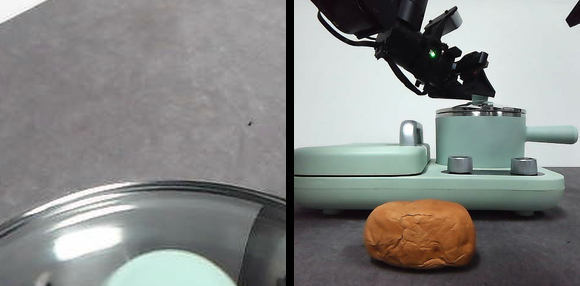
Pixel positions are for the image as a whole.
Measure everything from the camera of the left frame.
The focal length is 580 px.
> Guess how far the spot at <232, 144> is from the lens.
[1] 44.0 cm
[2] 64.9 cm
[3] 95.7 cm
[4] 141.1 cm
1
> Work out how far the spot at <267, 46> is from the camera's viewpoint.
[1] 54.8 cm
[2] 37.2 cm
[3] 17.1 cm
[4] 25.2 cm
1
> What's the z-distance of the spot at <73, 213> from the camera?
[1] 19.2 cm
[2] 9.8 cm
1
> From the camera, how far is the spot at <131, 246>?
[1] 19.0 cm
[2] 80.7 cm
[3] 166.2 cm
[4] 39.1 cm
1
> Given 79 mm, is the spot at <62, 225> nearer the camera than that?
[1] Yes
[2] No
2
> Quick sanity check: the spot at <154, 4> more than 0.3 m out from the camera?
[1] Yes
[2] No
1
